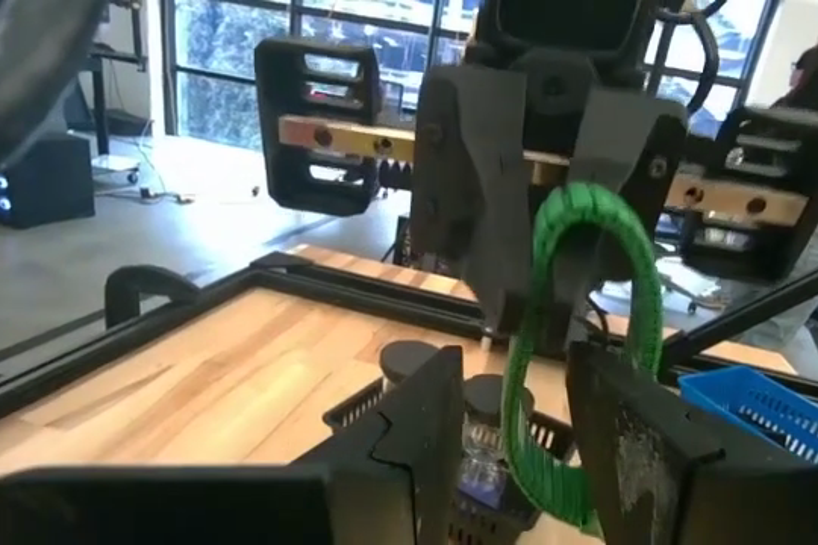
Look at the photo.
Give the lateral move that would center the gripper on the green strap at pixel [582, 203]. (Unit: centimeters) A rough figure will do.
I'd say 1 cm to the right.
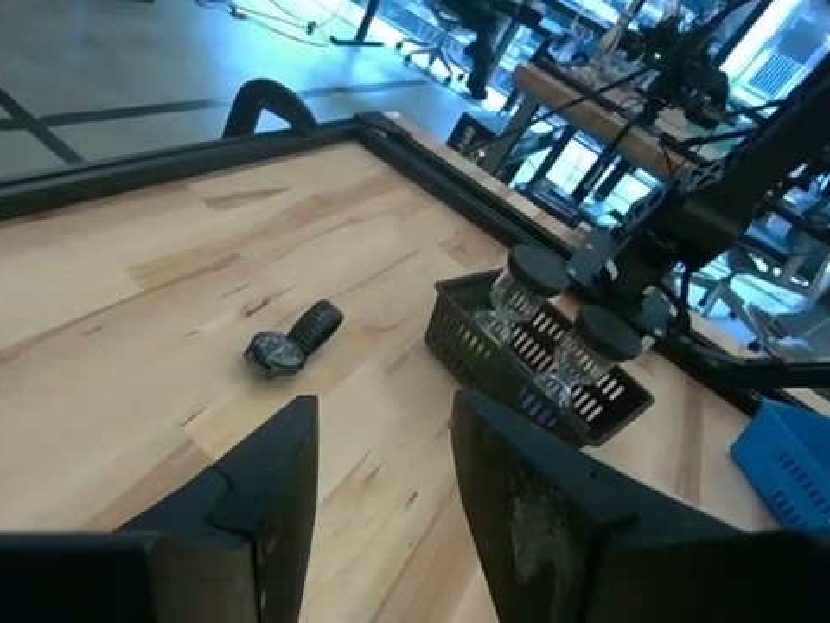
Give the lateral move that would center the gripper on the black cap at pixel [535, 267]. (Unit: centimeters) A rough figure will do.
I'd say 12 cm to the right.
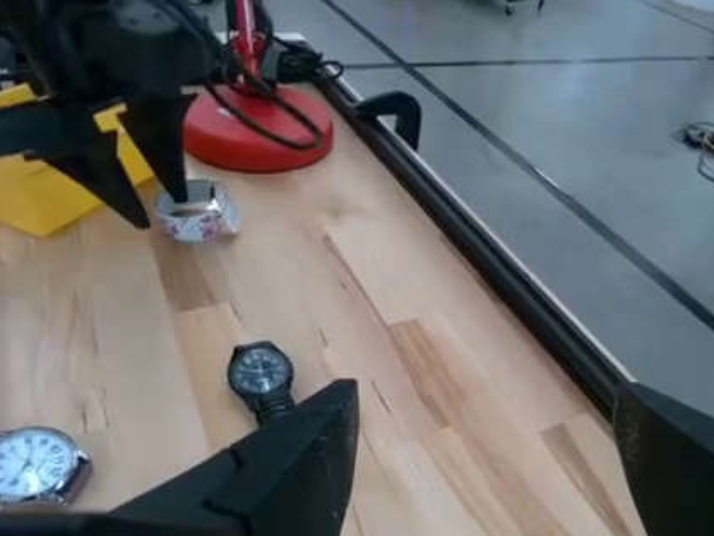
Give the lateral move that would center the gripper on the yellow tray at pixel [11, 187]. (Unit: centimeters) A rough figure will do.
I'd say 30 cm to the left.
